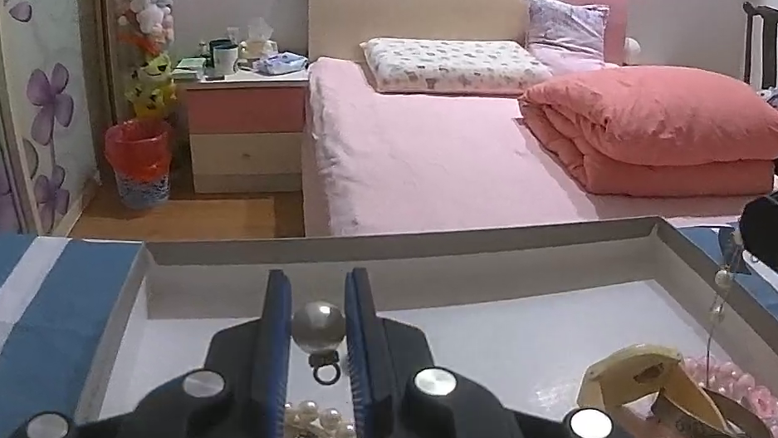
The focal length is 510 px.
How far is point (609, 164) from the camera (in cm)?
100.9
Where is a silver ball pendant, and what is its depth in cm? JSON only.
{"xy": [317, 326], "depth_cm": 11.4}
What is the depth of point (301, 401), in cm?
18.7
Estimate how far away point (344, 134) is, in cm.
132.7
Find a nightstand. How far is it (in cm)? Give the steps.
Pixel: (243, 120)
Edge pixels: (243, 70), (245, 192)
Size in pixels = sqrt((245 - 243)**2 + (192 - 70)**2) = 122 px
Real size ~ 45.5 cm
Distance from the camera = focal length * real size / size in pixels = 510 * 45.5 / 122 = 190.2 cm
